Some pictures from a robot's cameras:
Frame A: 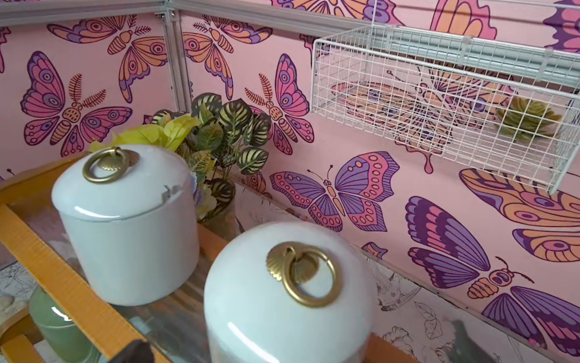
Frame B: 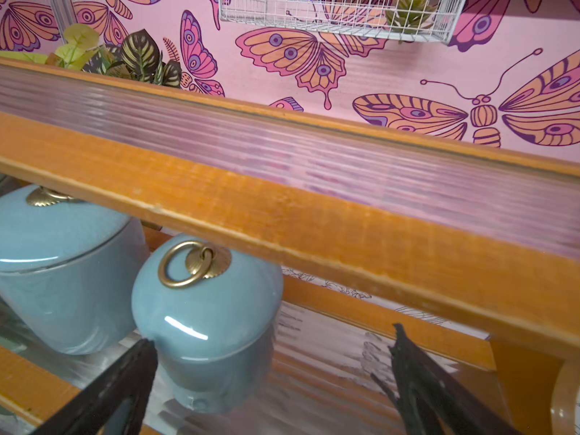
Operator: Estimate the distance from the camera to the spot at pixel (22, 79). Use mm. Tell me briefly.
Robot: 149 mm.
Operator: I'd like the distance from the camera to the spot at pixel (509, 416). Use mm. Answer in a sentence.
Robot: The camera is 177 mm from the spot at pixel (509, 416).
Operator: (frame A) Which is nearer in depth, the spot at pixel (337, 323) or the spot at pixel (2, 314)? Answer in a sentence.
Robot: The spot at pixel (337, 323) is in front.
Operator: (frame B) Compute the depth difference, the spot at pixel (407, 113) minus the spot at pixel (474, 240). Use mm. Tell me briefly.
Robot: 382 mm behind.
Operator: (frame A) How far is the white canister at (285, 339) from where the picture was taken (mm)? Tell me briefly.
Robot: Depth: 110 mm.
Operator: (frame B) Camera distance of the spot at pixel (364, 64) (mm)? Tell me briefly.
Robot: Maybe 443 mm.
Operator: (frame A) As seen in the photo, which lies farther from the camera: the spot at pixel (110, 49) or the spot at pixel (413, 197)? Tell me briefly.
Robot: Looks like the spot at pixel (110, 49).
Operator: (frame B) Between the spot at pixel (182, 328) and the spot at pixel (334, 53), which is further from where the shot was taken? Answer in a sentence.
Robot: The spot at pixel (334, 53) is farther.
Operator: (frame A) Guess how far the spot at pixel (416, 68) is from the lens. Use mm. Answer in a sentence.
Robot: The spot at pixel (416, 68) sits about 474 mm away.
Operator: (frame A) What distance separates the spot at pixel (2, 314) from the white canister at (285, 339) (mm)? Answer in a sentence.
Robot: I'd say 639 mm.
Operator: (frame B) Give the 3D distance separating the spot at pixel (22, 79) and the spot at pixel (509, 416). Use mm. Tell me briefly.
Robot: roughly 388 mm
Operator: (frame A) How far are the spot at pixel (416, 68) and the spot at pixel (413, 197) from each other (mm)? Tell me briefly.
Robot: roughly 214 mm
